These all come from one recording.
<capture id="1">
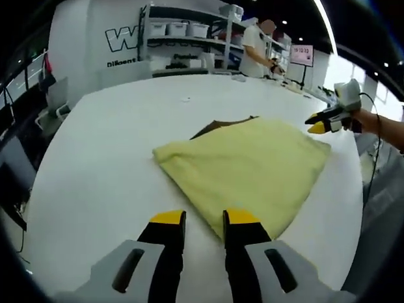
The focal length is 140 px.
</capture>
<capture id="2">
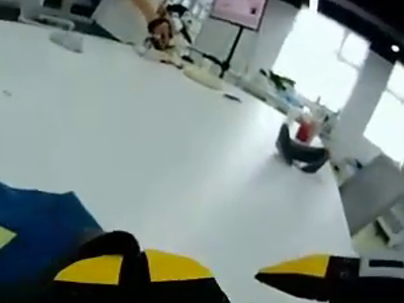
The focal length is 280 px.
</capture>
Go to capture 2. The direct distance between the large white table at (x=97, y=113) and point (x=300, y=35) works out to 5.79 meters.
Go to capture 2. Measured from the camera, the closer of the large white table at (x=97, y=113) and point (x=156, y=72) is the large white table at (x=97, y=113).
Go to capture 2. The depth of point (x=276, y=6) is 5.30 meters.
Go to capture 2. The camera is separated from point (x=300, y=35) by 5.26 meters.
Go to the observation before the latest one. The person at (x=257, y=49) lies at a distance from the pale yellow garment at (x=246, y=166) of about 1.55 meters.
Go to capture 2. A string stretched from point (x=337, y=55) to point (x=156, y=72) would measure 5.30 meters.
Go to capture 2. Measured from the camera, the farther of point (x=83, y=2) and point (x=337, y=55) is point (x=337, y=55).
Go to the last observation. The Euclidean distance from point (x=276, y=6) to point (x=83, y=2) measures 4.16 meters.
